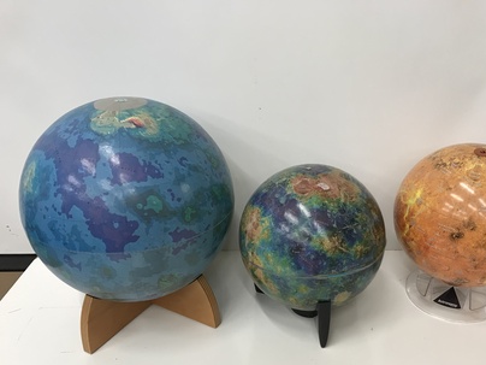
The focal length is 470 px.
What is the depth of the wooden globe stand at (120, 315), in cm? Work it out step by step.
Endpoints: (79, 326), (215, 297)
Real span ≈ 31.2 cm
Span in the image = √((215 - 79)² + (326 - 297)²) = 139 px
Depth = focal length × real span / span in the image = 470 × 31.2 / 139 = 105.5 cm
